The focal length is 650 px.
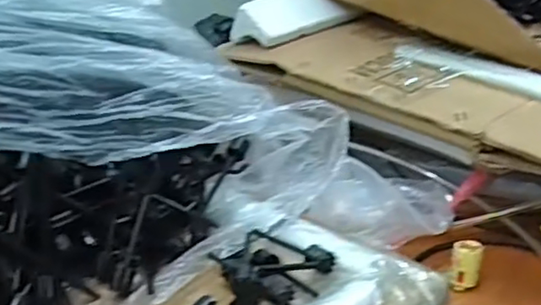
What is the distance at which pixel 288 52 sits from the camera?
2.668 ft

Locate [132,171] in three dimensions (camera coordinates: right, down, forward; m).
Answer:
(-0.098, 0.013, 0.459)

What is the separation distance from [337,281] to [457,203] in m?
0.339

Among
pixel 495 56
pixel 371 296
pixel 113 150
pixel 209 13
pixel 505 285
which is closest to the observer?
pixel 371 296

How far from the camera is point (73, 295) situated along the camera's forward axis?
1.352 feet

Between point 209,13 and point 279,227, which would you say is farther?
point 209,13

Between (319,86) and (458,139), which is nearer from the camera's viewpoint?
(458,139)

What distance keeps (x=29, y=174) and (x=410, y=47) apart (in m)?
0.508

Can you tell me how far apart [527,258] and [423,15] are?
12.69 inches

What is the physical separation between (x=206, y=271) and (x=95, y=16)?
0.211 m

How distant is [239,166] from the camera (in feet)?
1.636

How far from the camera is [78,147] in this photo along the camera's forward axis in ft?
1.339

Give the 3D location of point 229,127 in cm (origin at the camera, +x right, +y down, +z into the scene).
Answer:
(-2.6, -1.7, 42.3)

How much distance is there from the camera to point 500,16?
70.4 centimetres

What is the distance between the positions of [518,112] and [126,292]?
0.417 metres

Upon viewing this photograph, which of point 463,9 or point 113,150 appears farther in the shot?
point 463,9

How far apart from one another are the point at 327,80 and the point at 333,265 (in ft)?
1.270

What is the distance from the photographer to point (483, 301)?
0.578 meters

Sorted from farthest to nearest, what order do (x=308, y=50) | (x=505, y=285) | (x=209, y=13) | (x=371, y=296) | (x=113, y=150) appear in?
1. (x=209, y=13)
2. (x=308, y=50)
3. (x=505, y=285)
4. (x=113, y=150)
5. (x=371, y=296)

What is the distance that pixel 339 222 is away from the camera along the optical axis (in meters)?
0.650

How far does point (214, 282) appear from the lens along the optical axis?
0.410 meters

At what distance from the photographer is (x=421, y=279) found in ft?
1.299

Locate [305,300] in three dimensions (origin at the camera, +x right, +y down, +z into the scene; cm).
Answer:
(2.0, 8.4, 36.7)
